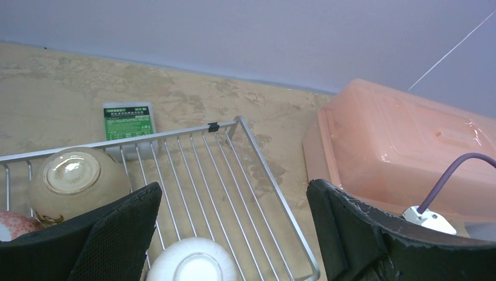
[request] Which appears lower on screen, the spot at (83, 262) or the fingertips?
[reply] the spot at (83, 262)
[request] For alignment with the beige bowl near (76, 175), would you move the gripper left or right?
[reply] left
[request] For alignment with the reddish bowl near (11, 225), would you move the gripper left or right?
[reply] left
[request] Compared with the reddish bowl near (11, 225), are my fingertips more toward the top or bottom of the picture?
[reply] top
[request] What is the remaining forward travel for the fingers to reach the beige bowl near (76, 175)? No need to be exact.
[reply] about 9 cm
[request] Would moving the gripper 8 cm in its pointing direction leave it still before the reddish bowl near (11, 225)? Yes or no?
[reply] no
